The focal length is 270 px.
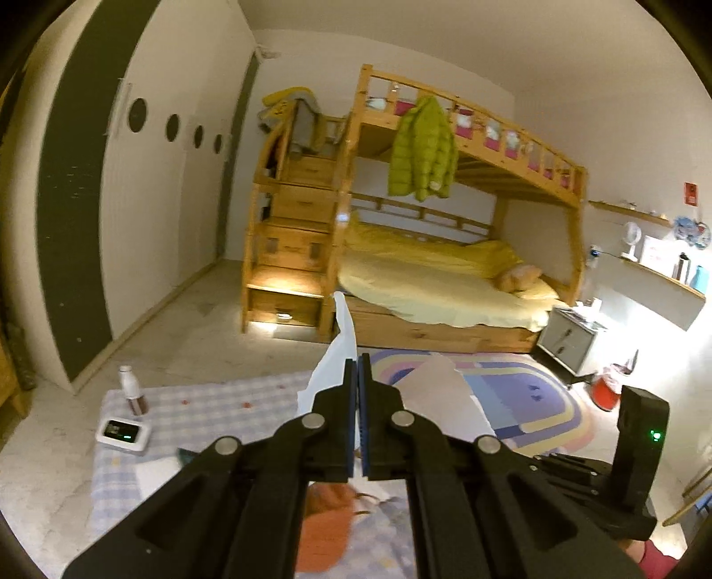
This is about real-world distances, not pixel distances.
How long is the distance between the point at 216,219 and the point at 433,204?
216.1 cm

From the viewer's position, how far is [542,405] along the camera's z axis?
3.885 feet

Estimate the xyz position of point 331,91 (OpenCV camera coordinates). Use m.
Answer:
(-0.234, -2.102, 2.162)

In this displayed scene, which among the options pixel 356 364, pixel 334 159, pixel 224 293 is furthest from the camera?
pixel 334 159

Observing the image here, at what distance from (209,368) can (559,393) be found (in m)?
1.971

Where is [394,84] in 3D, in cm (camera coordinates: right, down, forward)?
(22.3, -122.8, 118.5)

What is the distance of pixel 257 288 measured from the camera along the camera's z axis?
1350 mm

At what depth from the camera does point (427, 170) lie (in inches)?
49.47

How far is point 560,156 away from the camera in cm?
142.1

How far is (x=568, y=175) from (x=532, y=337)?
134.9cm

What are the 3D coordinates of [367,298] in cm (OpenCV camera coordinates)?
(6.2, -1.7, 139.7)

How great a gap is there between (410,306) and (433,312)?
5.77 inches

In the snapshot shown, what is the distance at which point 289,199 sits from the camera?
1861 millimetres

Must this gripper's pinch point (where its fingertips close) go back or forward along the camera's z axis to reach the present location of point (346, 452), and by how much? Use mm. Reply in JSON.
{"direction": "back", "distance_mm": 62}

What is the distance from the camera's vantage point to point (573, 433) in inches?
38.14

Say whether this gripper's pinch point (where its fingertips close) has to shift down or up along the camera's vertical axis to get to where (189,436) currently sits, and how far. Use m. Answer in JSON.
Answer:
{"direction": "down", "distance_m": 0.171}

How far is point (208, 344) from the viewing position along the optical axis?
4.130 ft

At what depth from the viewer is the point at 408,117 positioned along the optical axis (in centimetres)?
123.2

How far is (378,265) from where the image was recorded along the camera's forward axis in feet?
5.934

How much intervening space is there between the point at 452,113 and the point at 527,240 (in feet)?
5.343

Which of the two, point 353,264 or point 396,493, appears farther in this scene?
point 353,264

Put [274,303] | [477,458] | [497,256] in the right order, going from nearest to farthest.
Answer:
[477,458] < [274,303] < [497,256]

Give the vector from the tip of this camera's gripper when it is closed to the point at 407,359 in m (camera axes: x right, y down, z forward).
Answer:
(0.291, 0.285, 1.344)

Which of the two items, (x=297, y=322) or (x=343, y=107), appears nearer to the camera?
(x=297, y=322)

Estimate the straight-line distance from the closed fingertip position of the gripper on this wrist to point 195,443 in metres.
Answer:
0.350

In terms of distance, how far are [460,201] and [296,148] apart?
182.7 cm

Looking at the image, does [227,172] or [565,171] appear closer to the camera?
[565,171]
